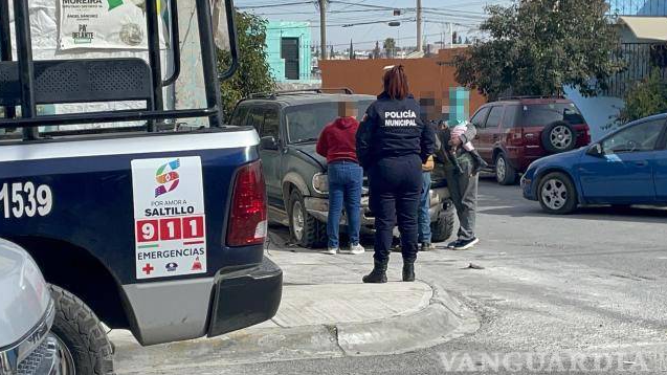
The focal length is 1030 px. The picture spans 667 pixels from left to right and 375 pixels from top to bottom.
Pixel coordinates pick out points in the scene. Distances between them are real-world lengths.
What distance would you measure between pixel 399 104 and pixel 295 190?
4085 millimetres

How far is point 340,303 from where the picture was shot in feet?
25.3

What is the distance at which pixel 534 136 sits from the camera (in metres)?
21.0

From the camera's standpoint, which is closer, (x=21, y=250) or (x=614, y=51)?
(x=21, y=250)

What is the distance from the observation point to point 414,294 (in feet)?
26.4

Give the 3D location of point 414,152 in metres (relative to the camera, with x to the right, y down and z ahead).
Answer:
(0.67, -0.29, 8.58)

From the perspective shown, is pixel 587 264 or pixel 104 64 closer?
pixel 104 64

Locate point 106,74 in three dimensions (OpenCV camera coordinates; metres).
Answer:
(-1.21, -0.60, 5.45)

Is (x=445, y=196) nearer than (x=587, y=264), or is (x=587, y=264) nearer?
(x=587, y=264)

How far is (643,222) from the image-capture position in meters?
13.9

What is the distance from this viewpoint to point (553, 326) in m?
7.58

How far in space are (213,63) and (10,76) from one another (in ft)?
3.46

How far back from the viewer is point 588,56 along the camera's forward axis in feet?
84.7

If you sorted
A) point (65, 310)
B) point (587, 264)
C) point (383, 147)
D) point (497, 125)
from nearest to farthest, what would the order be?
point (65, 310) → point (383, 147) → point (587, 264) → point (497, 125)

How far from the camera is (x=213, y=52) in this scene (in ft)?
18.3

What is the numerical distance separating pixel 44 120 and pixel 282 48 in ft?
173

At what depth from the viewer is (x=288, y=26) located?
57.4 meters

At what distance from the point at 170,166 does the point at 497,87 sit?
22.8 metres

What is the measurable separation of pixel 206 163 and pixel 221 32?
7.01 m

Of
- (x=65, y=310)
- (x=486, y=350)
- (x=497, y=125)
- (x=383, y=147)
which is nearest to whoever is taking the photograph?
(x=65, y=310)

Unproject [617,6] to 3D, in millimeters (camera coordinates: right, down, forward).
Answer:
(7835, -4990, 28622)

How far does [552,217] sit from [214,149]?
35.3 ft

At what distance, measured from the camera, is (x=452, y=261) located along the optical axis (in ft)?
36.2
